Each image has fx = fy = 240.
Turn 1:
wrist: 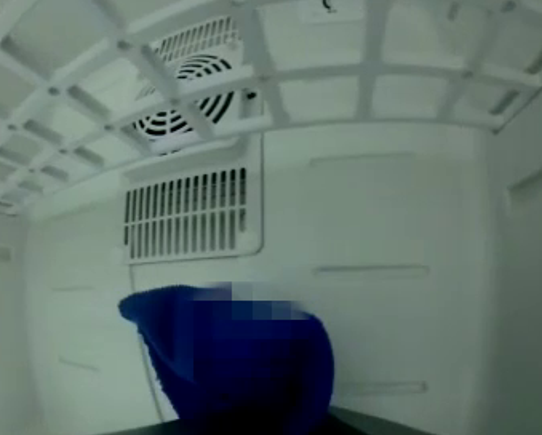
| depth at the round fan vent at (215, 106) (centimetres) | 14.5 |
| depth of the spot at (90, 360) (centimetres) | 13.5 |
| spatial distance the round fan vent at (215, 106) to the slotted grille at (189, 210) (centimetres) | 6.3 |
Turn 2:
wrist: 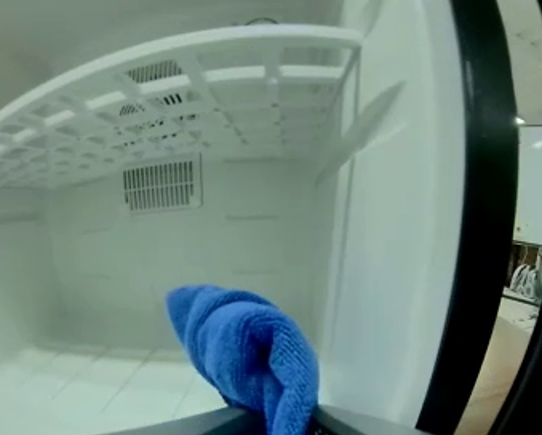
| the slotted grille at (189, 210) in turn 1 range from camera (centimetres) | 14.6 |
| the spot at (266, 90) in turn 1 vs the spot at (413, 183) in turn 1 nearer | spot at (266, 90) in turn 1 |
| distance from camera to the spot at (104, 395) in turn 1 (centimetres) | 12.4 |
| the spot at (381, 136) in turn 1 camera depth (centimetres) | 12.5 |
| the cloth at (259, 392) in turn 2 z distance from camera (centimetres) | 7.5 |
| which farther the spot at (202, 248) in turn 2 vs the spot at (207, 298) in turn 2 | spot at (202, 248) in turn 2 |
